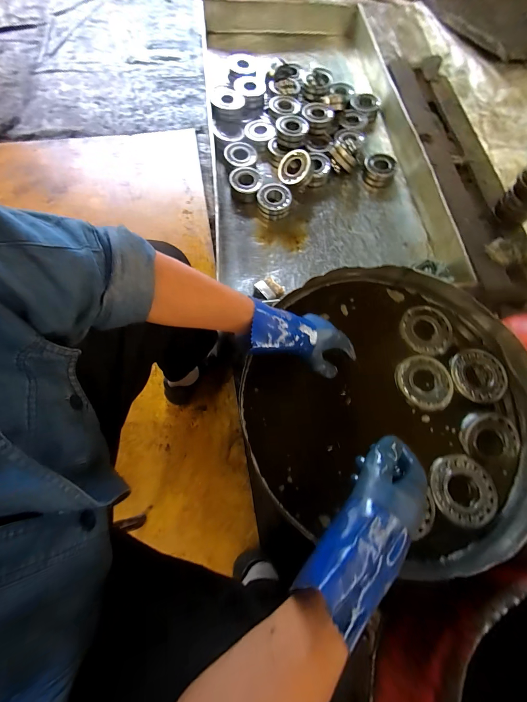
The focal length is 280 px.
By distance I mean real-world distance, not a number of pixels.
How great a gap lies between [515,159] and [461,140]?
1.296 feet

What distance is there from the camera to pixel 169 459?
825mm

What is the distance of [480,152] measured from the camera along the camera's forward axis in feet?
3.821

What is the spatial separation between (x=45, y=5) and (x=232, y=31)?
1253 mm

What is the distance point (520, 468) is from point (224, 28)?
6.983 feet

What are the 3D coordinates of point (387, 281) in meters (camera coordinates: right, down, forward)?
(0.298, -0.167, 0.665)

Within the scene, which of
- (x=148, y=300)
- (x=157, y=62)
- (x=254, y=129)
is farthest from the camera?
(x=157, y=62)

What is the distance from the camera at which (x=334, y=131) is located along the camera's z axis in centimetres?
109.8

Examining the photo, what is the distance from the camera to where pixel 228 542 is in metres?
0.749

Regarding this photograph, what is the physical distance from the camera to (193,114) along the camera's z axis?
134.6 cm

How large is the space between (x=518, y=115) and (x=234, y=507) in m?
2.332

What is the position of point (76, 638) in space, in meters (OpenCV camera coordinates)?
(-0.179, 0.276, 0.264)

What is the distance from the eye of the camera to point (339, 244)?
0.952 meters

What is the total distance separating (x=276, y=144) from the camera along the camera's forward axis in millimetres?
1059

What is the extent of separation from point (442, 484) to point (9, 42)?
275.8 centimetres

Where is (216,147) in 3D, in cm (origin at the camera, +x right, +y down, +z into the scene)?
(-18.1, -79.1, 107.2)

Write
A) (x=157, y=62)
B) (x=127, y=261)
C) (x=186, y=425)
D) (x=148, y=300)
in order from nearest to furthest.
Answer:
(x=127, y=261)
(x=148, y=300)
(x=186, y=425)
(x=157, y=62)

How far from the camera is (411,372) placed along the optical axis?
59.5 centimetres

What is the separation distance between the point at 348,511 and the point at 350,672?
2.527 feet

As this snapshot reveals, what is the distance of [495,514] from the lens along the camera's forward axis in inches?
19.81

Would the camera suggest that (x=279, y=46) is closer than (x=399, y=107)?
No

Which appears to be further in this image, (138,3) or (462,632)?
(138,3)

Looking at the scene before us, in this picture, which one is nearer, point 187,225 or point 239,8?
point 187,225
